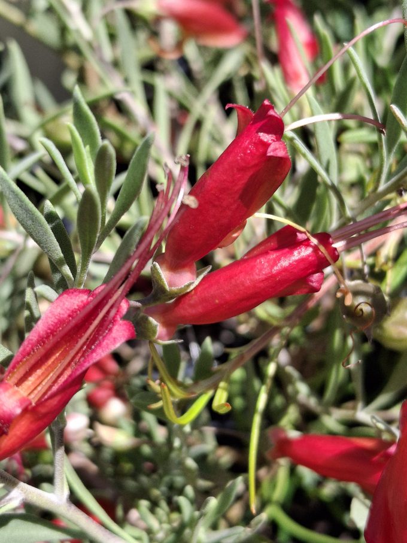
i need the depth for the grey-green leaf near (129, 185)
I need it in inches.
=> 4.6 inches
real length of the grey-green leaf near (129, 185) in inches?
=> 0.7 inches
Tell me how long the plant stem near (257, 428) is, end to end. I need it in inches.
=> 1.0 inches
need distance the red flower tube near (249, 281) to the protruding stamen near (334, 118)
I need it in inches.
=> 1.0 inches
